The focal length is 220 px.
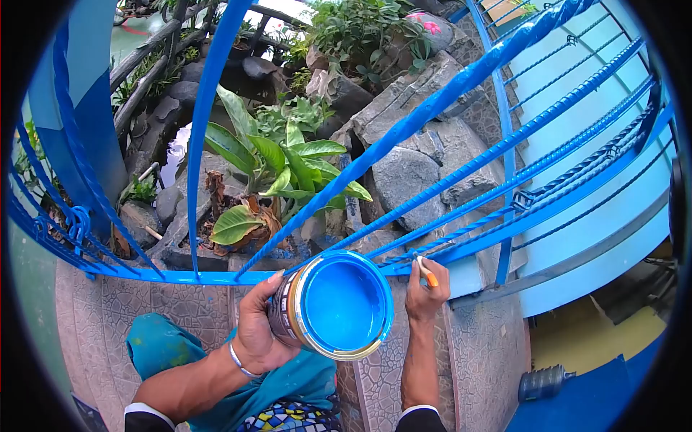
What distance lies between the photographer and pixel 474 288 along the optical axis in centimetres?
61.4

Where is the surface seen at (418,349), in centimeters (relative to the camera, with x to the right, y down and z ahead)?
(14.3, 28.8, 37.3)

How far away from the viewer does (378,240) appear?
27.59 inches

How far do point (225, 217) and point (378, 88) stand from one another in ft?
3.72

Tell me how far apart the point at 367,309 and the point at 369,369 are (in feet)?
1.66

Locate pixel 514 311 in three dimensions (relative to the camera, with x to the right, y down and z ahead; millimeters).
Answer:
(1229, 761, 1163)

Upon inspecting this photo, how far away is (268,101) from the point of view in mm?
2582

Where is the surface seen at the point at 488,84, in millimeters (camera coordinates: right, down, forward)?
(797, -714, 924)

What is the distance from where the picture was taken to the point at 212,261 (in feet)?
2.08

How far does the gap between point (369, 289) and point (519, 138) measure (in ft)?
0.75

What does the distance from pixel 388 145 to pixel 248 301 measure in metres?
0.22

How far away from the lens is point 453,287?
2.188 feet

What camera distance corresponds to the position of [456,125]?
71.5 centimetres

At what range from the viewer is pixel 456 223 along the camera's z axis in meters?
0.67

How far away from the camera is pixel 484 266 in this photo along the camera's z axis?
650 millimetres

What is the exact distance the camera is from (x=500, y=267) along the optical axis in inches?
22.56

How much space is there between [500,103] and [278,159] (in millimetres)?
792

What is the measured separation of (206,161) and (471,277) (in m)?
1.47
